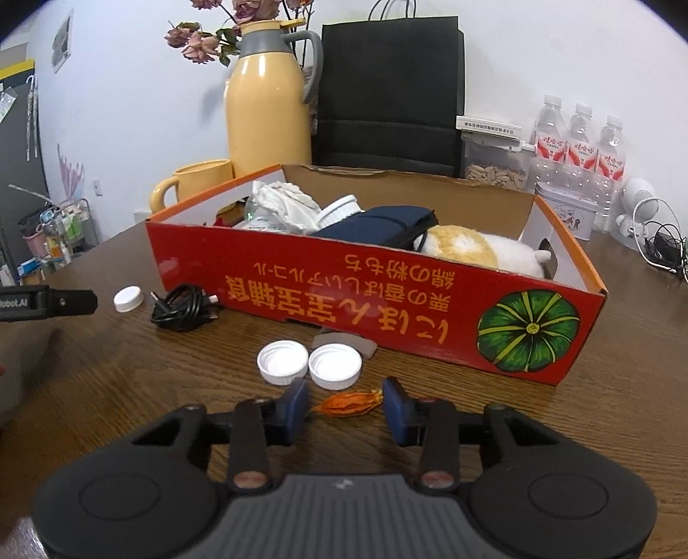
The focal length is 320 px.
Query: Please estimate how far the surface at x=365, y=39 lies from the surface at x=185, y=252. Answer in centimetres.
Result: Around 48.8 centimetres, point to point.
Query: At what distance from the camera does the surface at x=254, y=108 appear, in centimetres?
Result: Depth: 39.8 centimetres.
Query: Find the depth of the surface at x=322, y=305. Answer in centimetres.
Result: The depth is 20.0 centimetres.
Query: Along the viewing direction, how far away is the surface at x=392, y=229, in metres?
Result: About 0.217 metres.
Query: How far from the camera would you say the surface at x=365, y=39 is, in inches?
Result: It's about 15.9 inches away.
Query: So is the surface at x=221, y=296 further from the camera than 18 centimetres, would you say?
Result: Yes
